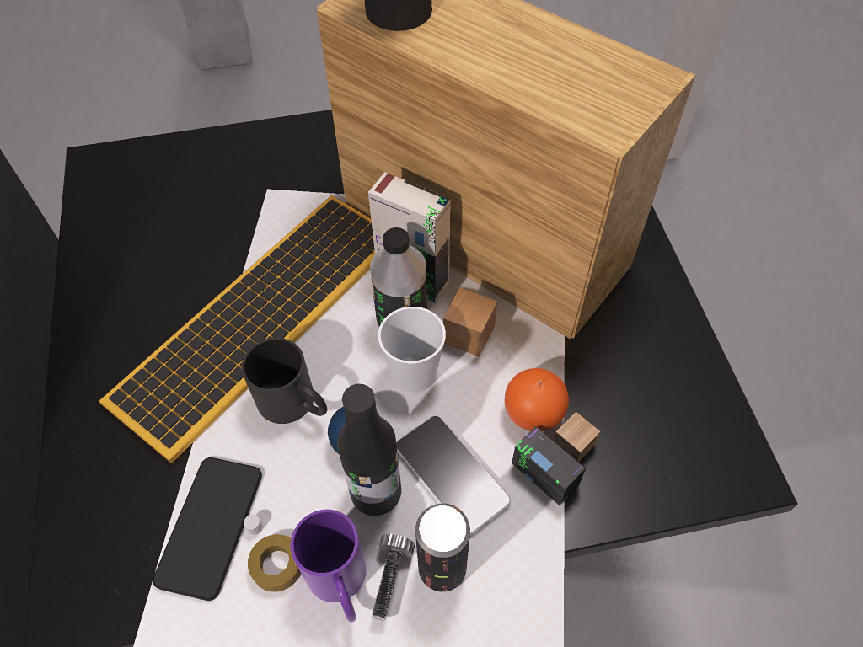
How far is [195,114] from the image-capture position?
2350mm

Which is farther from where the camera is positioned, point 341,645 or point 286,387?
point 286,387

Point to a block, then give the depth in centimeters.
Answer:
(469, 321), 95.8 centimeters

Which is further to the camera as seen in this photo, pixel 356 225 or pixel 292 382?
pixel 356 225

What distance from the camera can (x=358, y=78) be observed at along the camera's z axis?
91.4cm

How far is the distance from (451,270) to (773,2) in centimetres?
219.5

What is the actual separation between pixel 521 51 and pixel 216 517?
620mm

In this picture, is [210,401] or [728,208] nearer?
[210,401]

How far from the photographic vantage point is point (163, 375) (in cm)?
96.7

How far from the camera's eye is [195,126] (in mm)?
2319

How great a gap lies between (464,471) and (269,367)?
0.276 metres

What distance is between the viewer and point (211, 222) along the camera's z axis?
1131 mm

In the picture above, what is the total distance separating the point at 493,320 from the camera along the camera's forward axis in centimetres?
99.7

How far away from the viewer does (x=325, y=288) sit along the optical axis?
103.9 cm

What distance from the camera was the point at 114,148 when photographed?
3.998 feet

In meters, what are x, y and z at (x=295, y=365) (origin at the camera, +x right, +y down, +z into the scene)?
(-0.170, 0.052, 0.958)

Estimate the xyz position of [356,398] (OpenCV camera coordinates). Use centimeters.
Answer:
(-6.9, 6.9, 70.4)

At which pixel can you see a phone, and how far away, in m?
[452,472], 0.900 m

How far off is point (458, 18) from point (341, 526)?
573 millimetres
